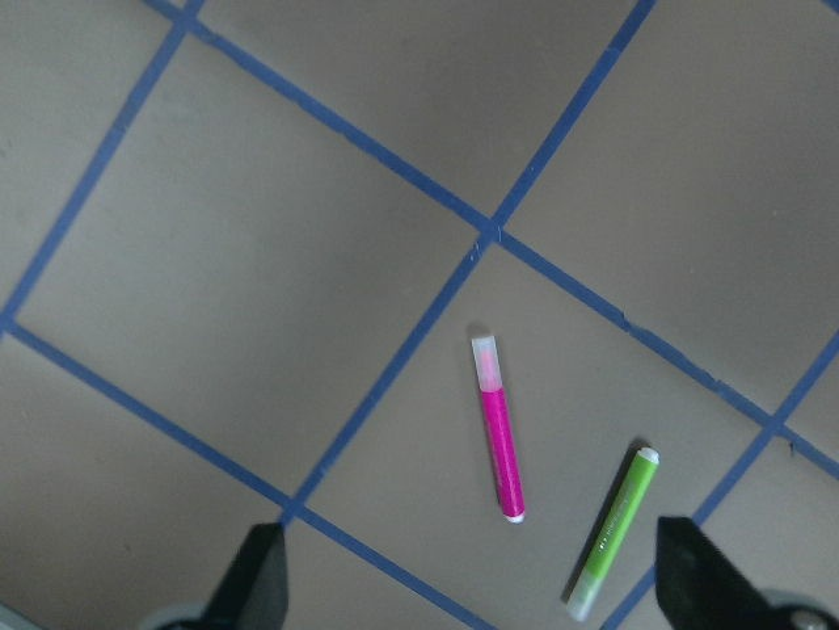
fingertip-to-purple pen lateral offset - 44 millimetres right
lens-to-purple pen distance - 419 millimetres
